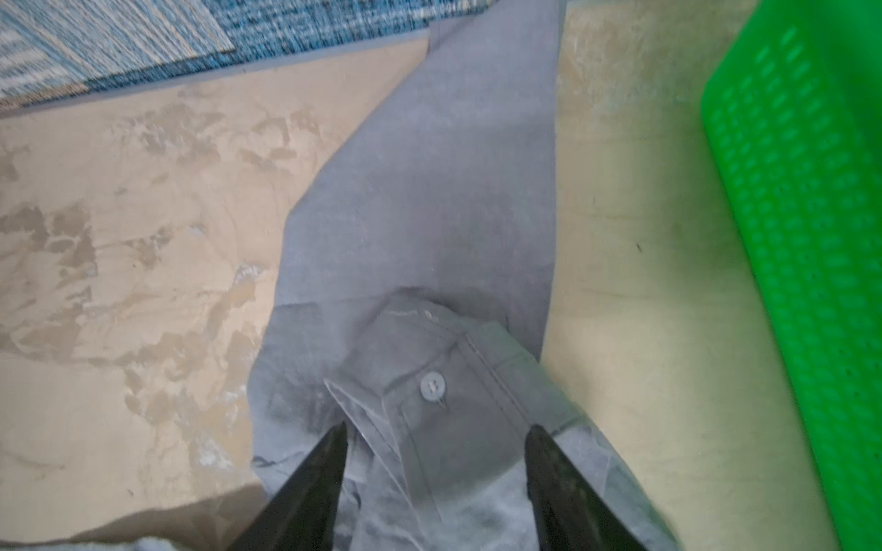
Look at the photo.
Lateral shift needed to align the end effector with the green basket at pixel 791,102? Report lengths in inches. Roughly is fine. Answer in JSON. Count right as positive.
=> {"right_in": 6}
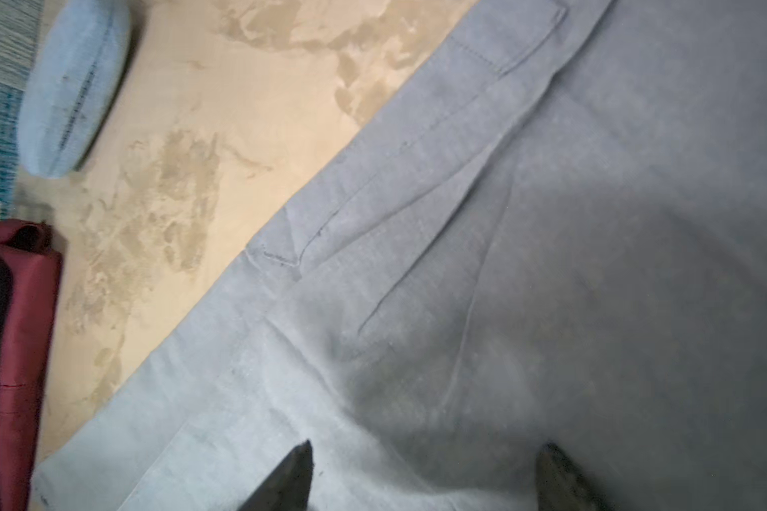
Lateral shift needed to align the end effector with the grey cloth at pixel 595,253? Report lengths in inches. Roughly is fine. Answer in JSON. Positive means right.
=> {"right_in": 2}
